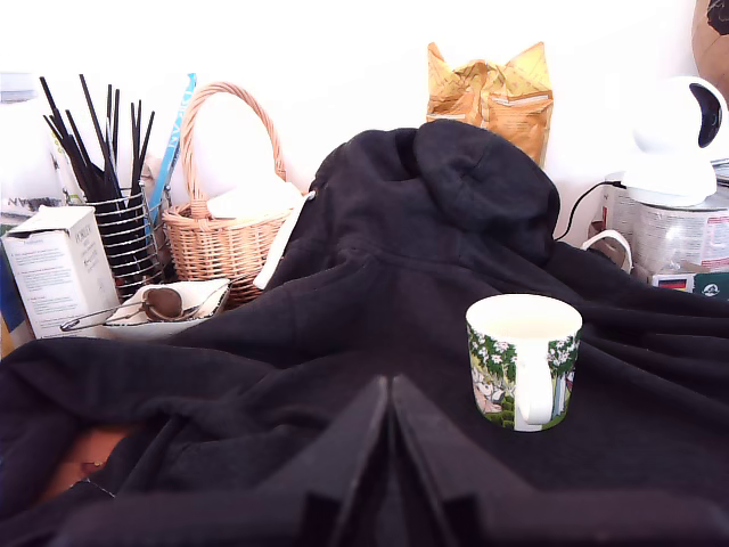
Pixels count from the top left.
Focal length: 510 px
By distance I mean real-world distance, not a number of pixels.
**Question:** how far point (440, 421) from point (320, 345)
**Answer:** ~0.384 m

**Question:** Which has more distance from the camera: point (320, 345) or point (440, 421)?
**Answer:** point (320, 345)

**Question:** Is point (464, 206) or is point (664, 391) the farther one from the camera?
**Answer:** point (464, 206)

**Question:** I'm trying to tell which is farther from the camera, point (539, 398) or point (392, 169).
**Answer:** point (392, 169)

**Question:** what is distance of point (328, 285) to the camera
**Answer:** ~0.494 m

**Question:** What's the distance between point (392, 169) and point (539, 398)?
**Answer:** ~0.296 m

